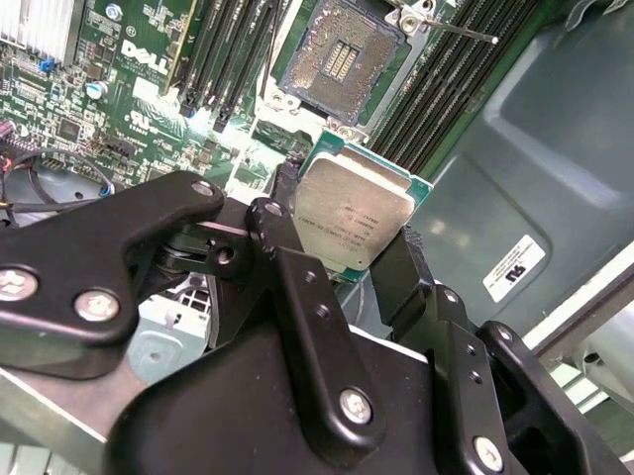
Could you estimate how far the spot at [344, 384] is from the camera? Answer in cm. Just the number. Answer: 6.6
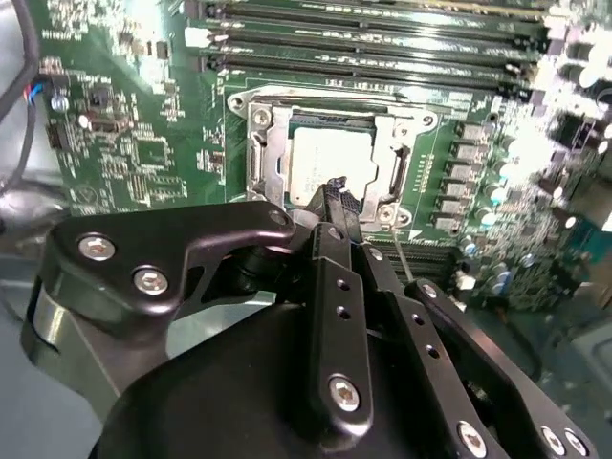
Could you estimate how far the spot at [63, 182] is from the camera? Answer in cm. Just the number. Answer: 20.6
